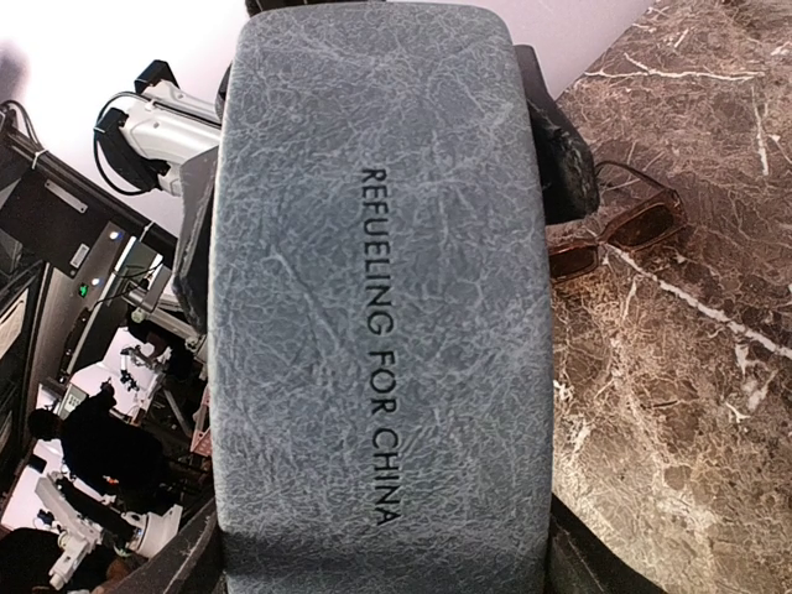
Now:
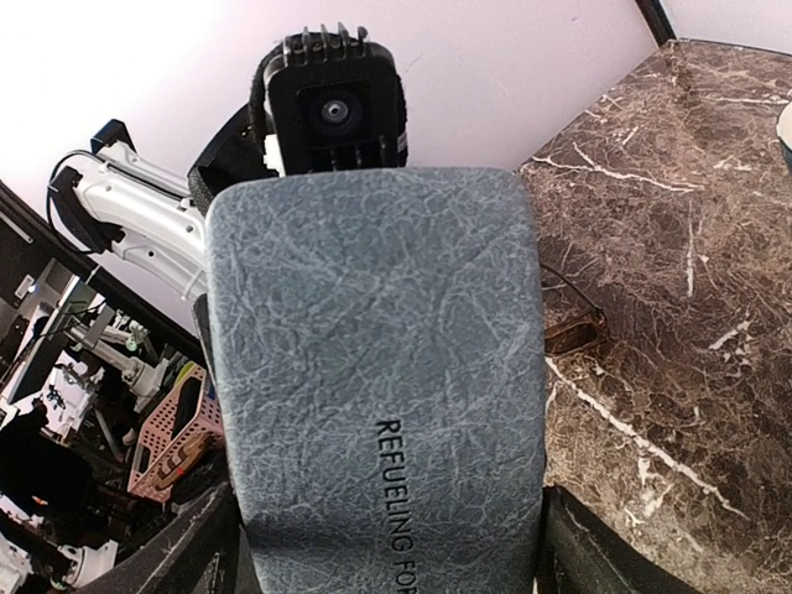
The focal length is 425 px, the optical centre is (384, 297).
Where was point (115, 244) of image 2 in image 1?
[161, 178]
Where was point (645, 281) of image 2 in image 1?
[717, 166]
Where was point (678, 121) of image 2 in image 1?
[728, 19]
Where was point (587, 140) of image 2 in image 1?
[638, 49]
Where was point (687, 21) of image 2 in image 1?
out of view
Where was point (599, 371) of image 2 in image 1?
[680, 260]
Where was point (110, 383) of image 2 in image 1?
[178, 362]
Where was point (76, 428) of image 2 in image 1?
[145, 409]
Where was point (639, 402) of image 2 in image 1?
[728, 286]
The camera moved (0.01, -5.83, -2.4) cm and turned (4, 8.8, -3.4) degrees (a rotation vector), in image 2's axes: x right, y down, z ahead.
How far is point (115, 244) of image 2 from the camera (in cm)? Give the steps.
Same point in image 1: (161, 178)
Lens distortion: too large to triangulate
Estimated depth ~ 37.8 cm
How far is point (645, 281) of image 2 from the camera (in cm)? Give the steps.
Same point in image 1: (717, 166)
Lens distortion: too large to triangulate
Estimated depth ~ 33.4 cm
